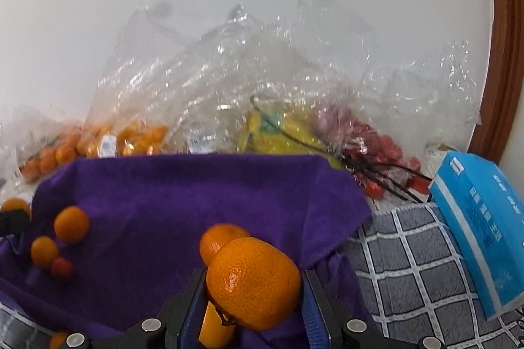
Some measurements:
Query: Does the small red fruit @ (62, 270) fall short of being as far from the camera as the round orange fruit @ (252, 280)?
Result: no
Query: To carry something from the round orange fruit @ (252, 280) over to the small red fruit @ (62, 270), which direction in the camera image does the arm travel, right or left?
Result: left
Query: If I put my fingers on the left side of the small red fruit @ (62, 270), from the camera's view, are they between the small red fruit @ (62, 270) and the round orange fruit @ (252, 280)?
Result: no
Query: A shout from the camera bounces off each object. Which of the round orange fruit @ (252, 280) or the small red fruit @ (62, 270) sends its echo back quicker?
Result: the round orange fruit
